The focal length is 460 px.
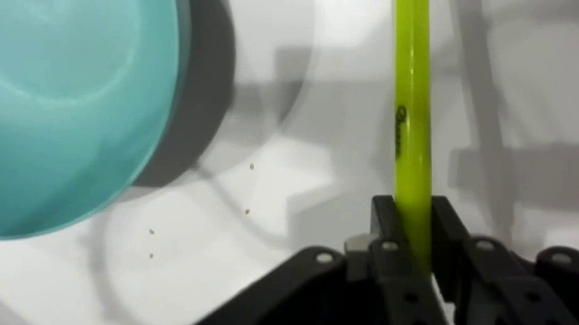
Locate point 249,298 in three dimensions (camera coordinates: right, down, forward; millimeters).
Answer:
(-9, 31, 104)

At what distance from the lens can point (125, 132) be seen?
210mm

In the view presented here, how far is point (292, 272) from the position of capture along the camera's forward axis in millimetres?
113

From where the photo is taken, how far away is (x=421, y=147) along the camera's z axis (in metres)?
0.152

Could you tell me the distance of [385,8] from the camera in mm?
209

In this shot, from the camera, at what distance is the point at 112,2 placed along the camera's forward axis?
0.716 ft

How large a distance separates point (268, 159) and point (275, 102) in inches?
1.17

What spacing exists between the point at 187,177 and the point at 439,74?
0.138m

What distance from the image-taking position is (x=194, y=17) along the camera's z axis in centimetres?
21.8

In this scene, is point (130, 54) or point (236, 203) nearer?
point (130, 54)

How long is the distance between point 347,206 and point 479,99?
8.6 cm

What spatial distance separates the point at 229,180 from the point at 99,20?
9.6cm

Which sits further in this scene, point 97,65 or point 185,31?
point 97,65

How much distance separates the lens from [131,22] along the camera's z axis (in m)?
0.220

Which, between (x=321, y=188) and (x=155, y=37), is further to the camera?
(x=321, y=188)

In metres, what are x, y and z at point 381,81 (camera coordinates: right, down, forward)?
(0.045, -0.039, 0.221)

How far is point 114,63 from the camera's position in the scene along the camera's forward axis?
0.741ft

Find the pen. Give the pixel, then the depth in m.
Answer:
[413,75], 0.152 m
